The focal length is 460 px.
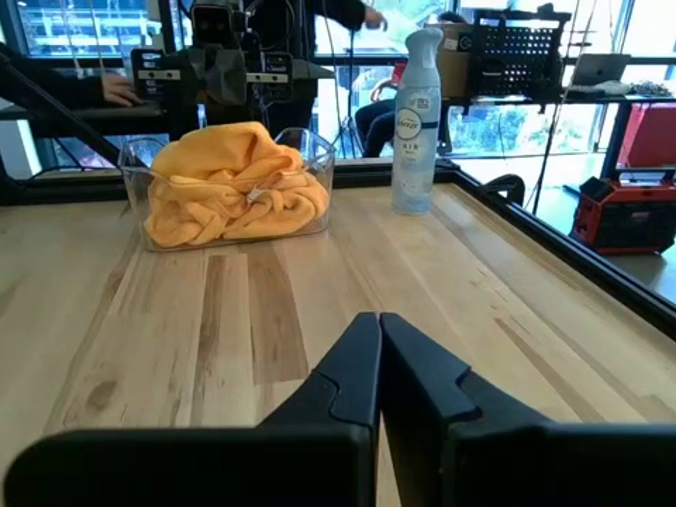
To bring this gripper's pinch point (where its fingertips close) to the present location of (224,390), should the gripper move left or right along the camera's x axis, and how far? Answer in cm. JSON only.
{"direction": "left", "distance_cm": 9.5}

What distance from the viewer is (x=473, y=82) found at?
95.84 inches

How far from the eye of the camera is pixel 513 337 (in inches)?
15.81

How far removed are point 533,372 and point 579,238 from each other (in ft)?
8.502

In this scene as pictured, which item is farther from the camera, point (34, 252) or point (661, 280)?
point (661, 280)

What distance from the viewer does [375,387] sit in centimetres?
6.9

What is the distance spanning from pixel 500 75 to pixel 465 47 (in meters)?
0.245

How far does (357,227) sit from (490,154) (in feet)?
12.100

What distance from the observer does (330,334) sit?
1.323 feet

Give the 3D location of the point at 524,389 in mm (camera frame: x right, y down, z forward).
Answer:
(141, 103, 343)

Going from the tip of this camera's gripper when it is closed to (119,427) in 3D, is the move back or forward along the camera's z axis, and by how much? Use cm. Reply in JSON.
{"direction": "forward", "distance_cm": 19.6}

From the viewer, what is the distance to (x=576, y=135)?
397.9cm

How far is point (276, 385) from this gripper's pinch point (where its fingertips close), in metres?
0.256

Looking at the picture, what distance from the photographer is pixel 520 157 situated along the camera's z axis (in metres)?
3.943

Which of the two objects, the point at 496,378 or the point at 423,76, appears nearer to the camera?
the point at 496,378

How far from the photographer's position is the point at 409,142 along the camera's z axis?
62.2cm

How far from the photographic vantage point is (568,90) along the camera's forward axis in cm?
258.3

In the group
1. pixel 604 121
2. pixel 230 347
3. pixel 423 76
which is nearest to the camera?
pixel 230 347

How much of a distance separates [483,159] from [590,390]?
377.4 cm

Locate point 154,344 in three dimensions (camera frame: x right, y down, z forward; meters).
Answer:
(-0.156, 0.077, 0.388)

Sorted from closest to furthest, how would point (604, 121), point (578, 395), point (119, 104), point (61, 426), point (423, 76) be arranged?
1. point (61, 426)
2. point (578, 395)
3. point (423, 76)
4. point (119, 104)
5. point (604, 121)

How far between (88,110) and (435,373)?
4.034 ft

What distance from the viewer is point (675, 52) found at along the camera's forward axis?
3.945m

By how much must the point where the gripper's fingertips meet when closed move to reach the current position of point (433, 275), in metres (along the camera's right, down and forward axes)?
(0.094, 0.005, 0.393)

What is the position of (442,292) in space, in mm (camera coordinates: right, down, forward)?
(108, 40, 471)

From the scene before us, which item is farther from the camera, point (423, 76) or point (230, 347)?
point (423, 76)

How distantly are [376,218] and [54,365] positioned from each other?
0.427 meters
